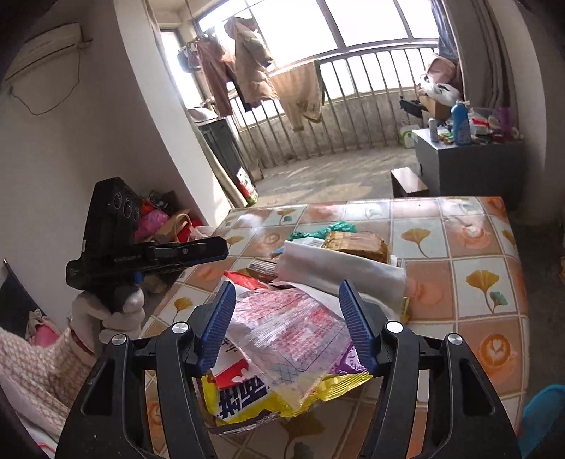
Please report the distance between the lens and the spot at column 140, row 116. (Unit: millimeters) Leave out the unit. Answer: 984
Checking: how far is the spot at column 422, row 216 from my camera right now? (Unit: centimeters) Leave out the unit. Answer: 39.3
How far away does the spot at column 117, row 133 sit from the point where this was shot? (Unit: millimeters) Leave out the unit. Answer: 1075
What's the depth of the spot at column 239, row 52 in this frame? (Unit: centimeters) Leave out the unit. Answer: 131.2
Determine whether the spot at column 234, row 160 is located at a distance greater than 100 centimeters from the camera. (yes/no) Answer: yes
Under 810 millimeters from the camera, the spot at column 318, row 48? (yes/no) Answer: no
